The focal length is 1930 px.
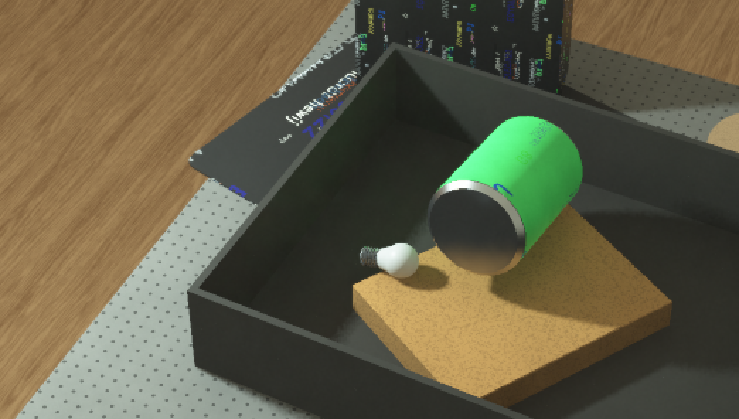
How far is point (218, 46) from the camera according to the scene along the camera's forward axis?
2685mm

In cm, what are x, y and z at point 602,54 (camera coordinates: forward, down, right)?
(159.2, -12.8, 19.2)

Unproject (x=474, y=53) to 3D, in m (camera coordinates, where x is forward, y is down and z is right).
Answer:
(1.509, -0.122, 0.082)

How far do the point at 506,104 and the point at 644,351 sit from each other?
0.751ft

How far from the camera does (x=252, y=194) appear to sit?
1.47 m

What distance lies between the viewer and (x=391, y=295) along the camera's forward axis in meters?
1.35

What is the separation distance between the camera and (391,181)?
4.836 ft

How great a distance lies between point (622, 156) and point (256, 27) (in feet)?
4.40

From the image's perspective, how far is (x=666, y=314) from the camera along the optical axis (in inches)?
53.23

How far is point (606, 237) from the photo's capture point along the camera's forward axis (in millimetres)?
1428

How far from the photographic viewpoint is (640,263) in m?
1.41

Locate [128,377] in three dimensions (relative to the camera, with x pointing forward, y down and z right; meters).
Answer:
(1.338, 0.116, -0.168)

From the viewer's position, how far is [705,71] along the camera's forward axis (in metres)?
2.63

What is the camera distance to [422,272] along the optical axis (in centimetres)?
136.8

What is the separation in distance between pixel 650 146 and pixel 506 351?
0.21 m
